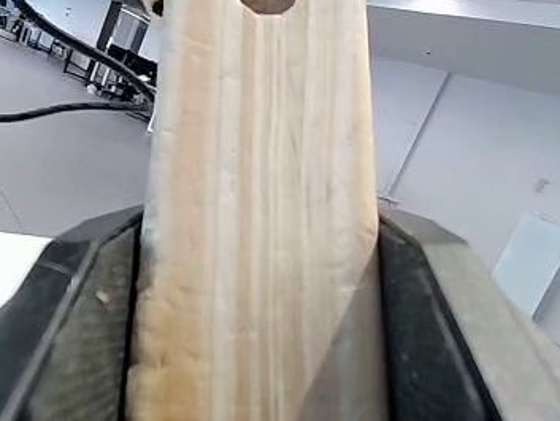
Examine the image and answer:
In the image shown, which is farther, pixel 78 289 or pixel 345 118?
pixel 345 118

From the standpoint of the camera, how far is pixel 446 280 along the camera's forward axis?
0.065 m

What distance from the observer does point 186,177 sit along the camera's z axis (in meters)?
0.082

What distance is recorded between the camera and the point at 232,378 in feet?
0.244

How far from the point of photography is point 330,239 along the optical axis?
0.082 m

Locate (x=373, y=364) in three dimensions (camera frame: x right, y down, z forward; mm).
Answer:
(15, 24, 78)

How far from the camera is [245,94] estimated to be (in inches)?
3.43

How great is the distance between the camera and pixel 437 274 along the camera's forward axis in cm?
6.6

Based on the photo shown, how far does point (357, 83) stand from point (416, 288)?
0.042 m

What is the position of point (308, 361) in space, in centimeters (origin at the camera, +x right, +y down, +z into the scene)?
(0.4, 2.3, 7.6)

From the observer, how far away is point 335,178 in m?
0.085

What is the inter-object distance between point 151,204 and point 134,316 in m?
0.019

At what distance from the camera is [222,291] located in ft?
0.254

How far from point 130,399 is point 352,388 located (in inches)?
1.33

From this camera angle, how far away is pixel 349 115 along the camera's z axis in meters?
0.089

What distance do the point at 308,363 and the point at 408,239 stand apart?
25 millimetres

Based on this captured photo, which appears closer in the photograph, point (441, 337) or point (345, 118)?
point (441, 337)

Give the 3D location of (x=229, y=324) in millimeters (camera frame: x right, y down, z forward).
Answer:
(-8, 18, 76)
